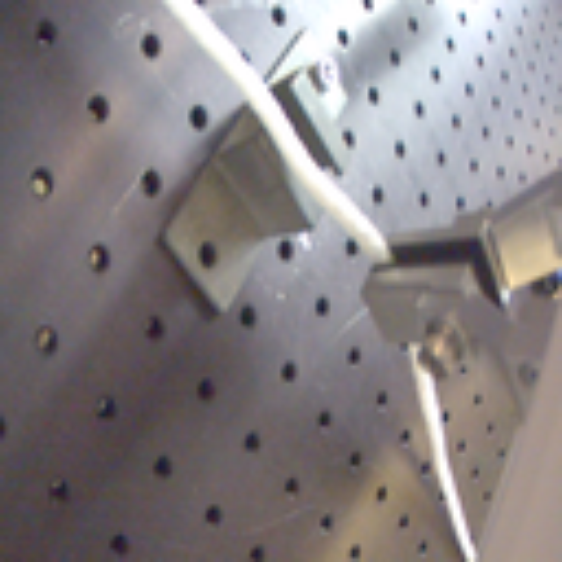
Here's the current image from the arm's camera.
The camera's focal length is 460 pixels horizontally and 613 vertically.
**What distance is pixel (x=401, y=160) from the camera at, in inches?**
8.4 inches or so.

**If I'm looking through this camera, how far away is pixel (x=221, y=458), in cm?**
Approximately 16.0 centimetres.

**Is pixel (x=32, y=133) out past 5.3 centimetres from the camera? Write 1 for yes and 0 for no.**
1

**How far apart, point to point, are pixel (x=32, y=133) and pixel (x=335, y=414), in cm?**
Straight line: 14.1 centimetres.

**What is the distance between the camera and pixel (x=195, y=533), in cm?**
It's about 15.4 centimetres away.

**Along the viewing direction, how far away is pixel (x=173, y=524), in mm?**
149 millimetres from the camera.

